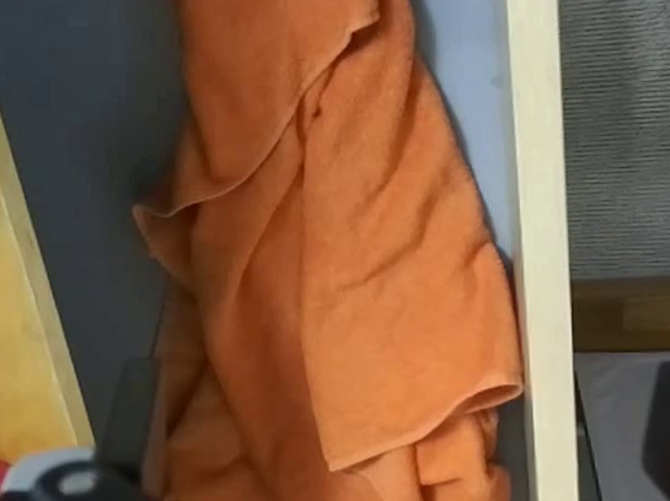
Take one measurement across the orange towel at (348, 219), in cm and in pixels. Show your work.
Actual span ≈ 25.5 cm
Endpoints: (146, 240), (480, 206)
Span in pixels = √((480 - 146)² + (240 - 206)²) = 336 px
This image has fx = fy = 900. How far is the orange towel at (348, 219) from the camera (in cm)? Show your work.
Depth = focal length × actual span / span in pixels = 900 × 25.5 / 336 = 68.3 cm
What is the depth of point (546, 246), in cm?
47.7
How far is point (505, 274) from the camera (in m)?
0.668
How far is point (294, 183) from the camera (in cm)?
65.6
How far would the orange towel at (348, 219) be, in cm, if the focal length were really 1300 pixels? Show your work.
Depth = focal length × actual span / span in pixels = 1300 × 25.5 / 336 = 98.7 cm
